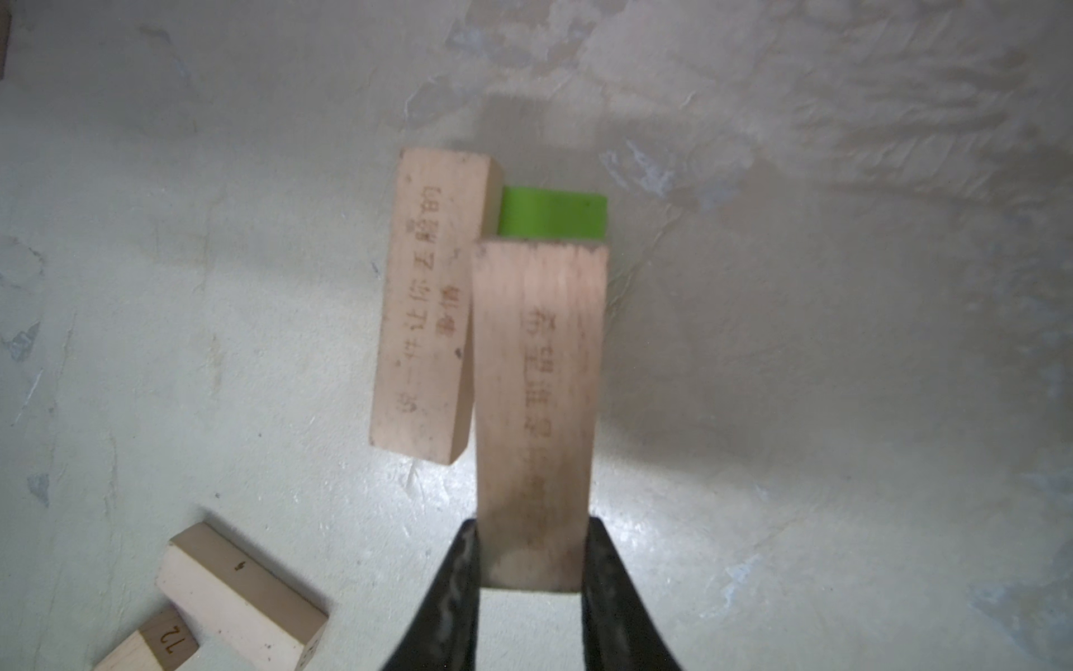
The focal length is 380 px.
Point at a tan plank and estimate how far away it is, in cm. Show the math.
Location: (538, 283)
Endpoints: (525, 589), (541, 242)
Size in the image = sqrt((541 - 525)^2 + (589 - 242)^2) = 347 px
Real size: about 6.3 cm
Distance from the camera = focal length * real size / size in the image = 380 * 6.3 / 347 = 6.9 cm
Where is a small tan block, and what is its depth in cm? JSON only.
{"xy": [240, 602], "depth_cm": 15.7}
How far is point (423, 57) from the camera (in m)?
0.137
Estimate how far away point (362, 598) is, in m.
0.162
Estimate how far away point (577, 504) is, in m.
0.080
